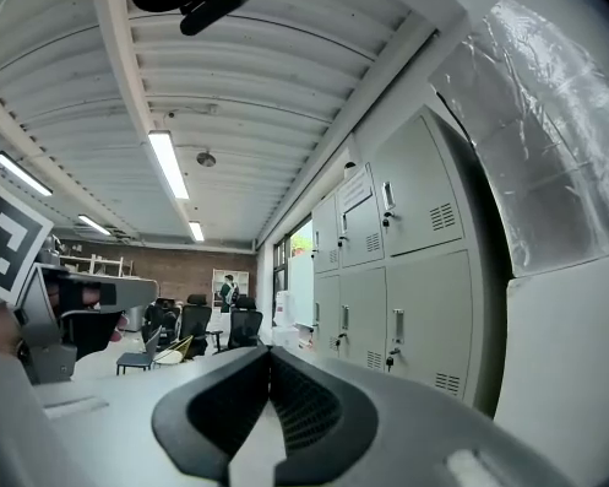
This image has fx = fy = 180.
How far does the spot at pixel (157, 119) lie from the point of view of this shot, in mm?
approx. 1308 mm
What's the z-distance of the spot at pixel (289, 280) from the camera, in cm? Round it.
approx. 371 cm
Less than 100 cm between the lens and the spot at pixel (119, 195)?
no
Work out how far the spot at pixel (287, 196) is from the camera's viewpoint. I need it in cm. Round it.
approx. 295 cm
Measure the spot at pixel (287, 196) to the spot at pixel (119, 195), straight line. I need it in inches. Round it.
approx. 118 in
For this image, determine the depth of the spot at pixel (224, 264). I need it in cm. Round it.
approx. 452 cm
